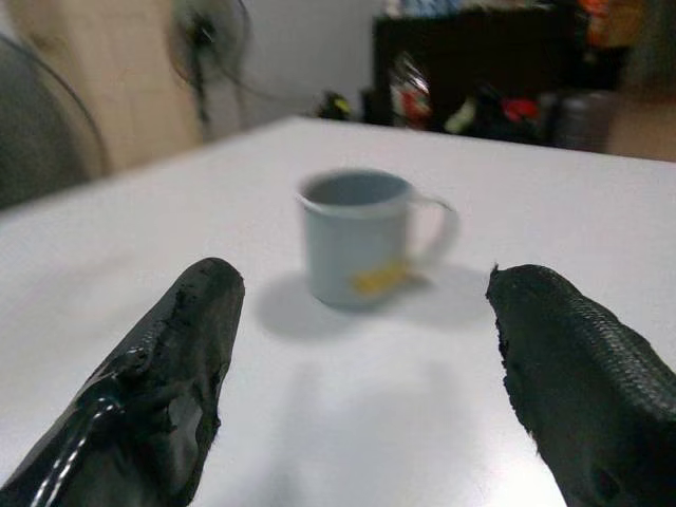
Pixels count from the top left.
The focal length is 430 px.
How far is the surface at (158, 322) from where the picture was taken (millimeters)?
It's 68 mm away.
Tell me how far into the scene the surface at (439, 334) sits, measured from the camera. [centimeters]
26.9 cm from the camera.
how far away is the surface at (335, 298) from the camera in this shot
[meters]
Estimated at 0.305 m.
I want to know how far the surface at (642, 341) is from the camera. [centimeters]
Depth: 6.7 cm.
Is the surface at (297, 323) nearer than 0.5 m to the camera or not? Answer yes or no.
Yes
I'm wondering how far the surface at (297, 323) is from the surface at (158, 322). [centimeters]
Around 23.0 cm.
